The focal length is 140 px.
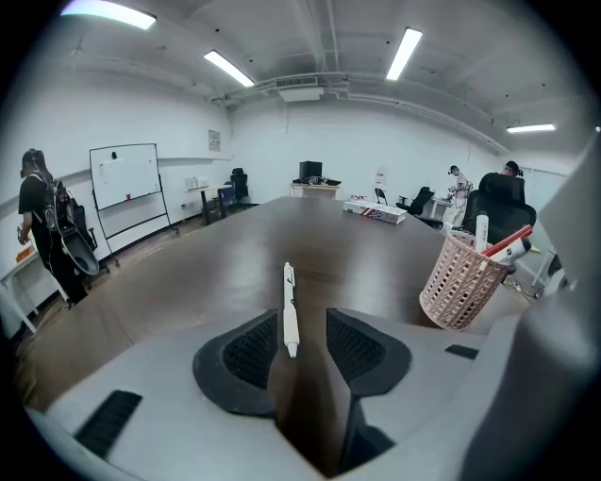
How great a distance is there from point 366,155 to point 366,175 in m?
0.515

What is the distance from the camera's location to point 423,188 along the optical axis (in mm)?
2759

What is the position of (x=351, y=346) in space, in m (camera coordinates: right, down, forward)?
(0.029, 0.062, 0.069)

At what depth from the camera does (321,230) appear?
39.7cm

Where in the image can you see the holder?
[462, 282]

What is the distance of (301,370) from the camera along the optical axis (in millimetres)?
97

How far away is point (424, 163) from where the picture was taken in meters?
2.623

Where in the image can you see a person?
[46,231]

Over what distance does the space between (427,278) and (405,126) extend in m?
4.301

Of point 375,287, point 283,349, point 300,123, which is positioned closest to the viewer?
point 283,349

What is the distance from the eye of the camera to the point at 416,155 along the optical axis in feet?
8.560

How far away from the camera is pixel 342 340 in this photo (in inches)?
3.07

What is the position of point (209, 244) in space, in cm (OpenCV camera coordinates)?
(-21.0, 1.0, 29.9)

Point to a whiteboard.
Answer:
(126, 175)

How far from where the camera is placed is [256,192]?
158.48 inches

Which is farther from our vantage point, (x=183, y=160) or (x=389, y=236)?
(x=183, y=160)

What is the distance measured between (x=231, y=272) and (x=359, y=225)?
0.395m

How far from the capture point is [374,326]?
65 mm

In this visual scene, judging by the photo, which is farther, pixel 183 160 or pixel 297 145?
pixel 297 145

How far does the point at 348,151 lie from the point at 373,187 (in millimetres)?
1078
